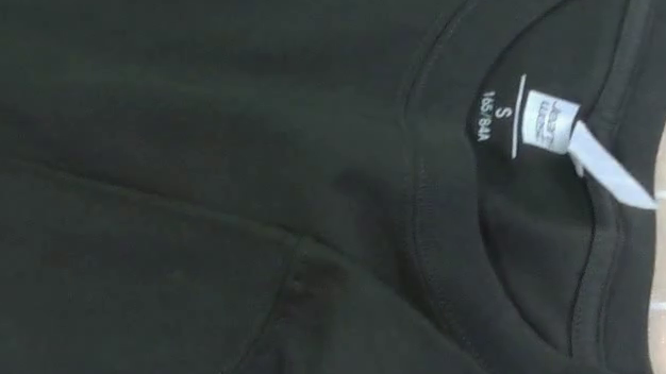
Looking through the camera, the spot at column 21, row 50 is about 342mm away.
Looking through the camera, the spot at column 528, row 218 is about 359mm away.
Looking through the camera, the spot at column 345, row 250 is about 346mm away.
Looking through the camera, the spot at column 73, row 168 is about 336mm away.
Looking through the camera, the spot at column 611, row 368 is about 353mm away.
